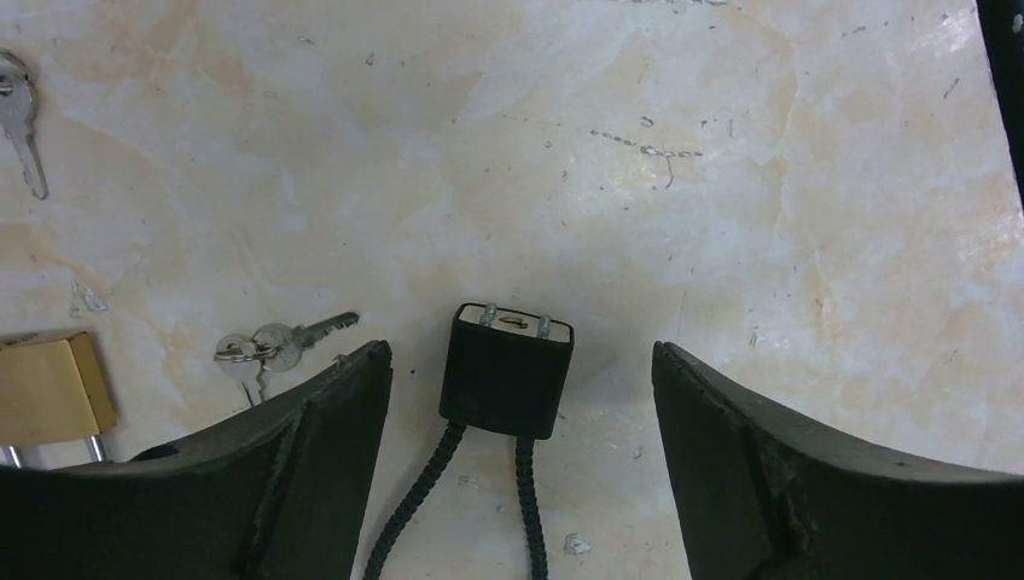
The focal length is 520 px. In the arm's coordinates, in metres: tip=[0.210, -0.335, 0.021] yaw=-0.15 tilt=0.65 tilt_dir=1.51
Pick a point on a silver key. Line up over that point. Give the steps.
Silver key: at (243, 371)
Where the gripper would land: (520, 357)
Offset right in the picture ≈ -0.086 m
Offset up in the picture ≈ -0.008 m
Picture right, in the arm's axes = (cos(yaw), sin(yaw)) = (cos(-0.15), sin(-0.15)) = (0.989, -0.149)
Picture up, in the arm's axes = (-sin(yaw), cos(yaw)) = (0.149, 0.989)
Move = offset right · picture right + offset up · picture up = -0.086 · (0.989, -0.149) + (-0.008) · (0.149, 0.989) = (-0.086, 0.005) m
Goal = tip + move = (0.210, -0.335) + (-0.086, 0.005) = (0.124, -0.330) m
Length of the move = √((-0.086)² + 0.005²) = 0.086 m
Lined up before the move (within 0.02 m)? 0.086 ≥ 0.02, so no
